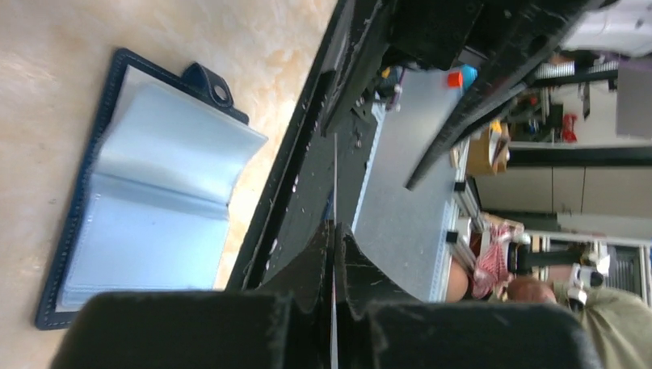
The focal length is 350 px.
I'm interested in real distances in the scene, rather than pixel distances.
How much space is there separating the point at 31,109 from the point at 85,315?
19.2 cm

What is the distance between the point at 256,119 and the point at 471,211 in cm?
74.9

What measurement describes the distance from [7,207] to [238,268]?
0.516 feet

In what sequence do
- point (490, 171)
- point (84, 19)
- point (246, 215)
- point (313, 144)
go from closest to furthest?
1. point (84, 19)
2. point (246, 215)
3. point (313, 144)
4. point (490, 171)

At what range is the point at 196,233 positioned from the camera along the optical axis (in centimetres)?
24.2

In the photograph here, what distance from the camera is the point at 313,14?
36.0 centimetres

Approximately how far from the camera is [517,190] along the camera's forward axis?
462.8cm

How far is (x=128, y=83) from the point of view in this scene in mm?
204

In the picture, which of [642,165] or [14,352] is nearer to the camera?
[14,352]

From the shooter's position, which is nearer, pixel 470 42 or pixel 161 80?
pixel 470 42

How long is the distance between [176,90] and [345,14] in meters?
0.277

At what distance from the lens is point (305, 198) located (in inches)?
14.01

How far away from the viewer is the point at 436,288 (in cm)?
72.2

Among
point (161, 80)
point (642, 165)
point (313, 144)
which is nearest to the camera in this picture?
point (161, 80)

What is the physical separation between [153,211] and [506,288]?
3.106 feet

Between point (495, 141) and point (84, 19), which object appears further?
point (495, 141)

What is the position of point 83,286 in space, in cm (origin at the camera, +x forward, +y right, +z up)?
(18.7, -12.9, -5.4)

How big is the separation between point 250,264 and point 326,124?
0.174 m

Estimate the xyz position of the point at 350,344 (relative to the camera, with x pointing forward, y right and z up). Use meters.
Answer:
(0.050, 0.003, -0.023)

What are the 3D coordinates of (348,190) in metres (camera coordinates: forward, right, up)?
(0.418, 0.027, -0.008)

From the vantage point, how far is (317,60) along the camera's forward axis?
36.8cm

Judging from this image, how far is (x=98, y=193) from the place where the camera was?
0.623 ft

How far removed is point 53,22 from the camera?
180 millimetres
